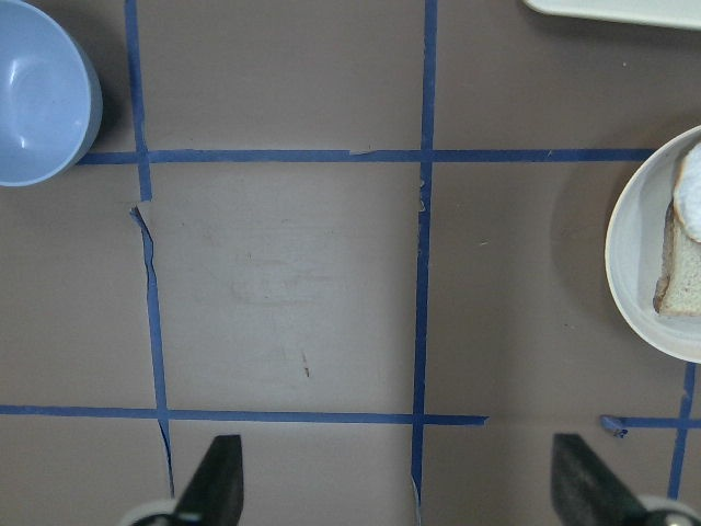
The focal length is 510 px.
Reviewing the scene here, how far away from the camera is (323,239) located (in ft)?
1.440

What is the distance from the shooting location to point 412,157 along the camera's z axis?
1.385 feet

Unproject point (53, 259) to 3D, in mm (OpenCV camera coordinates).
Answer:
(-267, -5, 452)

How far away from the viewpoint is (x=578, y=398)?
1.505 ft

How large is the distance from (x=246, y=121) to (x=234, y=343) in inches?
7.71

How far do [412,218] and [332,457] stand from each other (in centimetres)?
23.7

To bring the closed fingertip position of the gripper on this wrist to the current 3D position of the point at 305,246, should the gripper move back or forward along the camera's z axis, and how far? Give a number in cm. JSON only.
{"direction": "forward", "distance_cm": 28.0}

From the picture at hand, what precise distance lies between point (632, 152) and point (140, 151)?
16.09 inches

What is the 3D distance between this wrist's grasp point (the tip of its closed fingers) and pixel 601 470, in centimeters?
6.1

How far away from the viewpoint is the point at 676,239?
1.346 ft

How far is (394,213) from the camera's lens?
0.432 meters

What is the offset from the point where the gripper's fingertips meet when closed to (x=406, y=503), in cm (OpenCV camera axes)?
(3.9, 17.1, 32.6)

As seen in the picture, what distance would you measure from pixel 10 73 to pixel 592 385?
0.560 metres

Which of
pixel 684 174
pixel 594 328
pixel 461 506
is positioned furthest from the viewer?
pixel 461 506

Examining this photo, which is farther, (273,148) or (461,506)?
(461,506)

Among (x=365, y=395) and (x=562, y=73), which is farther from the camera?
(x=365, y=395)

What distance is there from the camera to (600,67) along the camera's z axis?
1.322 ft

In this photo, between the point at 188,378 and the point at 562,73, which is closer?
the point at 562,73

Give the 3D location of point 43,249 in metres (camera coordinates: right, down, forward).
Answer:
(-0.275, -0.014, 0.450)

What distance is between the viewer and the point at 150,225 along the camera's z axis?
1.451ft

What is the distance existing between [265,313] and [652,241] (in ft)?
1.099

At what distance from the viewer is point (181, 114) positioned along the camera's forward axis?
423 millimetres

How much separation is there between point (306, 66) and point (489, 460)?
38.6 centimetres

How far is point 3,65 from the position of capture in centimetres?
40.5

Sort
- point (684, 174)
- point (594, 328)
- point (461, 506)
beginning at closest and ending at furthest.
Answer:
point (684, 174) → point (594, 328) → point (461, 506)

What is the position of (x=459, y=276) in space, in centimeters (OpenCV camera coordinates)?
(9.2, 1.0, 44.1)

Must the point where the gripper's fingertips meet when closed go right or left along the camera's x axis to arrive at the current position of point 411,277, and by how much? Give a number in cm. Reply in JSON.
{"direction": "right", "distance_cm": 3.8}
